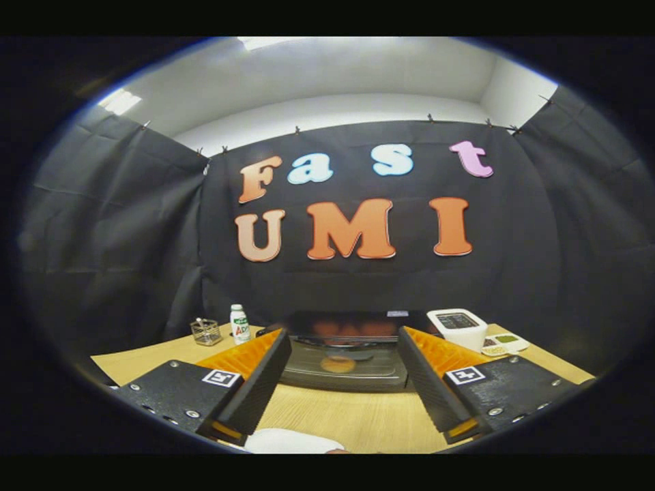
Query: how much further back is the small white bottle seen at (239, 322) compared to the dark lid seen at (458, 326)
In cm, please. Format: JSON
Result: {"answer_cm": 25.1}
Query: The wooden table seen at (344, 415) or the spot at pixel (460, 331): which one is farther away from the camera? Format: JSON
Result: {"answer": "spot at pixel (460, 331)"}
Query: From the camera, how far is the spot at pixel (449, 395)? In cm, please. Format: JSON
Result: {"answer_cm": 5.7}
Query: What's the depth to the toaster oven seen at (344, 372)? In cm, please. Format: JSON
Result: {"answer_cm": 39.6}
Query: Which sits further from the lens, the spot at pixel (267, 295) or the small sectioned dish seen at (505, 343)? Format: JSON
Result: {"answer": "spot at pixel (267, 295)"}
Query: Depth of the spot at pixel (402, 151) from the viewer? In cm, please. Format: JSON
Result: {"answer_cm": 91.0}
